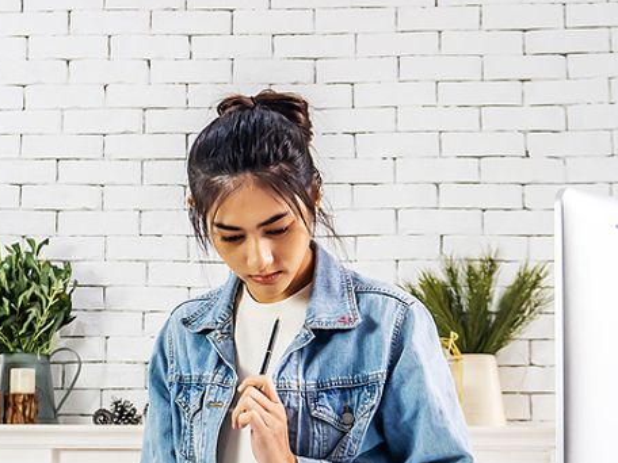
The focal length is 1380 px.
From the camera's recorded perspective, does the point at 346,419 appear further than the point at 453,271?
No

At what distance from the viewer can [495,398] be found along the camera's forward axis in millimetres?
3532

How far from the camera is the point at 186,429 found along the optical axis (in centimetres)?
206

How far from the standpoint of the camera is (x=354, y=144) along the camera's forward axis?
3.84 metres

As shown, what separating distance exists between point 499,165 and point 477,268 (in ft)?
0.98

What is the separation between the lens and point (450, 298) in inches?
143

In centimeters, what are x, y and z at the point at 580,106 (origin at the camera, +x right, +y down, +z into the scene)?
(74, -34, 385)

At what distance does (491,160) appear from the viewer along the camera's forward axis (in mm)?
3831

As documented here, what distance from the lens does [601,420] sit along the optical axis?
4.66 ft

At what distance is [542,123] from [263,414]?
2275mm

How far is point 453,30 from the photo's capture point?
388 centimetres

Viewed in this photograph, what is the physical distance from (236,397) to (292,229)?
0.26m

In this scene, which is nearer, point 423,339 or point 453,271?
point 423,339

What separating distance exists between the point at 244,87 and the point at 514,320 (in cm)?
98

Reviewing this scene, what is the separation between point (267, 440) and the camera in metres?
1.76

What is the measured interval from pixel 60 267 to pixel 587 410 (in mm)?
2561

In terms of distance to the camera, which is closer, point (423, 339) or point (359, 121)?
point (423, 339)

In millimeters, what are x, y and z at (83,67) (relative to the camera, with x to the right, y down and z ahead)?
(-637, -465, 3871)

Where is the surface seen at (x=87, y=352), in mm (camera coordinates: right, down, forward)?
(-607, 333, 3764)

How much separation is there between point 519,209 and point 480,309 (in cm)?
37

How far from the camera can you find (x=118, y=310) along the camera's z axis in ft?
12.4
